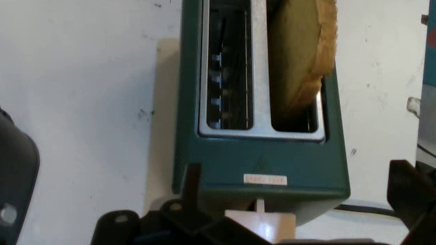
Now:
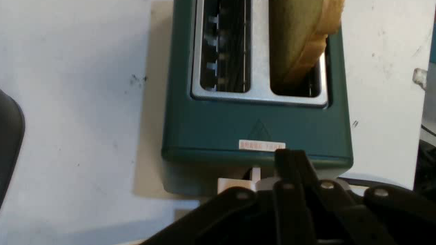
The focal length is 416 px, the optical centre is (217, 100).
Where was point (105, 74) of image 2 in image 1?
[114, 110]
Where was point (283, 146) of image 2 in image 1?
[285, 179]
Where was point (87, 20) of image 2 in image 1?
[97, 58]
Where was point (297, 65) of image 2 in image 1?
[296, 103]
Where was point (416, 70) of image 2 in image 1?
[409, 98]
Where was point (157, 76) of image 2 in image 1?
[164, 110]
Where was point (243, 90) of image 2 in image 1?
[246, 127]
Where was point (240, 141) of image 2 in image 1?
[245, 175]
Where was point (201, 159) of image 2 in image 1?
[209, 193]
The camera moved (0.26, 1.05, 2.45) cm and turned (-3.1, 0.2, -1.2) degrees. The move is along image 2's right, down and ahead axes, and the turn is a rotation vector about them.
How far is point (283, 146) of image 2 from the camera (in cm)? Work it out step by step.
In image 1: (285, 179)
Lens distortion: small
With the camera's turn undone = (285, 179) rotated by (3.1, -0.2, 1.2) degrees = (281, 157)
Shift in y = 157 − 146 = 11 px
Pixels from centre = 157 − 100 = 57 px
Depth = (focal length × move down − pixels from centre × move ahead) ÷ shift = (416 × 1.05 − 57 × 2.45) ÷ 11 = (436.8 − 139.65) ÷ 11 = 297.15 ÷ 11 = 27.0 cm
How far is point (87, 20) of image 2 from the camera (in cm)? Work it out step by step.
In image 1: (97, 58)
Lens distortion: small
With the camera's turn undone = (97, 58) rotated by (3.1, -0.2, 1.2) degrees = (96, 33)
Shift in y = 33 − 20 = 13 px
Pixels from centre = 33 − 100 = -67 px
Depth = (focal length × move down − pixels from centre × move ahead) ÷ shift = (416 × 1.05 − (-67) × 2.45) ÷ 13 = (436.8 − (-164.15)) ÷ 13 = 600.95 ÷ 13 = 46.2 cm
